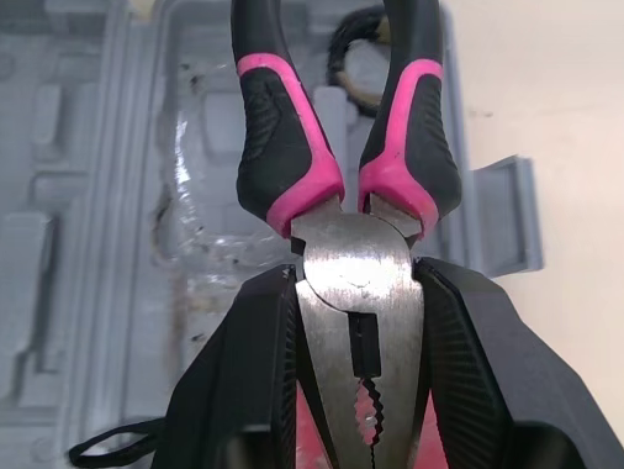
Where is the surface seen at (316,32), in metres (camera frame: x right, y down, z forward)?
(0.002, -0.088, 0.210)

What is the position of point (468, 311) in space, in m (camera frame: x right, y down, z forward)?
(0.022, 0.011, 0.070)

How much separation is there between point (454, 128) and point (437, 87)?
0.294 feet

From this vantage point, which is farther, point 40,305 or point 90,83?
point 90,83

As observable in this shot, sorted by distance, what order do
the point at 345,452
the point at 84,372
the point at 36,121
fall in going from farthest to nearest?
1. the point at 36,121
2. the point at 84,372
3. the point at 345,452

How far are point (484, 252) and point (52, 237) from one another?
15.9 cm

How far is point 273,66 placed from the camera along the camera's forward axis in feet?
0.350

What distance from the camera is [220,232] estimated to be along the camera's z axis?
18.5 cm

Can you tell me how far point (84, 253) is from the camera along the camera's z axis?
0.561ft

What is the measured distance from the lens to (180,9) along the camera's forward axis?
7.86 inches

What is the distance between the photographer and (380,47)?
0.687 feet

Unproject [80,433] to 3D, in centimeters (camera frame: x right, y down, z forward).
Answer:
(-7.5, 6.5, 15.7)

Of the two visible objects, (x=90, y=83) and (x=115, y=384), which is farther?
(x=90, y=83)

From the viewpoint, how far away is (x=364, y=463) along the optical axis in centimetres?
8.1

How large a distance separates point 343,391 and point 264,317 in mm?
22

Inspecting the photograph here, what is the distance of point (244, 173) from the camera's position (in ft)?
0.333

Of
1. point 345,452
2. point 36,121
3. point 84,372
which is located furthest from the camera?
point 36,121

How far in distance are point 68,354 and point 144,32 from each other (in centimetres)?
12.9

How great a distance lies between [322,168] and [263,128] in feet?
0.053

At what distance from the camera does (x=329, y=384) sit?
84 millimetres

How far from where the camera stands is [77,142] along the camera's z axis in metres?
0.191

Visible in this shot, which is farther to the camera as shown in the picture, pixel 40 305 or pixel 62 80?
pixel 62 80
